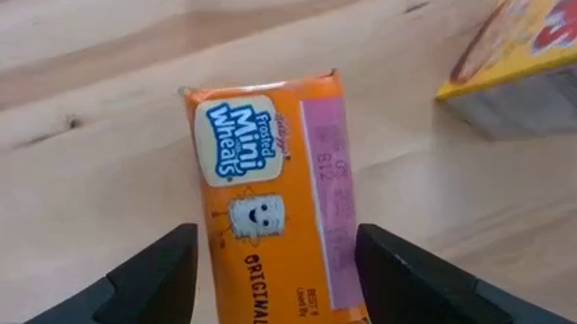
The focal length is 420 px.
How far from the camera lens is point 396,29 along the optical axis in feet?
0.802

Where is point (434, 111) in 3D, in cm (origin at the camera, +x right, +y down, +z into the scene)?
(8.0, -2.8, 24.6)

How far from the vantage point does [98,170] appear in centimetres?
22.0

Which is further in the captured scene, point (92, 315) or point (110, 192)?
point (110, 192)

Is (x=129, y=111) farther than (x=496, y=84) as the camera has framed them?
Yes

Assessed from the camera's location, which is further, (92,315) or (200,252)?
(200,252)

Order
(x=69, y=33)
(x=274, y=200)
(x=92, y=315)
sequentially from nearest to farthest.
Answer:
(x=92, y=315)
(x=274, y=200)
(x=69, y=33)

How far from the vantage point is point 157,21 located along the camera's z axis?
22.6cm

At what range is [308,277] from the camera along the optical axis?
0.107m

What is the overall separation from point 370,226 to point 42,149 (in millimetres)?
189

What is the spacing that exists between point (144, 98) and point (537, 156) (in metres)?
0.223

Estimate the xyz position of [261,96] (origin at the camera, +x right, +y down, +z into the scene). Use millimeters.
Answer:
(-7, -17, 109)

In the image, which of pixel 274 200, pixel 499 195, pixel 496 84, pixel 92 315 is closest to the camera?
pixel 92 315

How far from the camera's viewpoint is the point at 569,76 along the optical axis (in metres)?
0.163

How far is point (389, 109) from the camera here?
0.243 meters

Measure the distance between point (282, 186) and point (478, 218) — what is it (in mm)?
179

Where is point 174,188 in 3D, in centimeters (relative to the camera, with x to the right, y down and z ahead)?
(-6.2, 1.5, 22.5)

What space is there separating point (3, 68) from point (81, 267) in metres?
0.116

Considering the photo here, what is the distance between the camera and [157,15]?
226mm

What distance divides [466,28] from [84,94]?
0.216 metres

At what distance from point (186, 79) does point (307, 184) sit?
0.143m

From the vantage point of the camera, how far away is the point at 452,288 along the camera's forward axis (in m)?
0.074

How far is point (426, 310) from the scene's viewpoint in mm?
75
